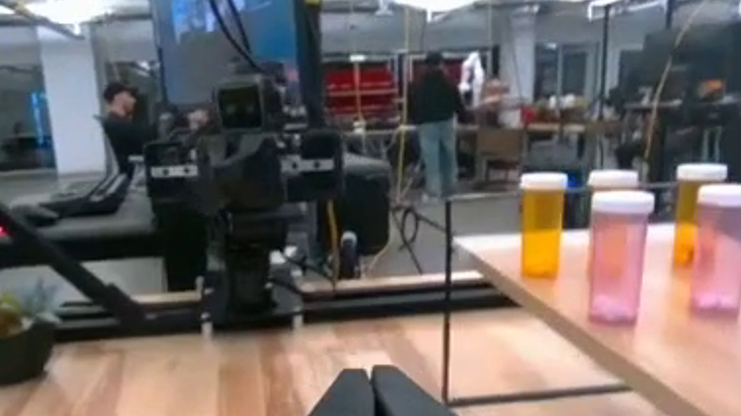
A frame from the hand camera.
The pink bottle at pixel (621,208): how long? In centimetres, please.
6.3 centimeters.
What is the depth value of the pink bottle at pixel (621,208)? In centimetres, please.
29.5 centimeters.
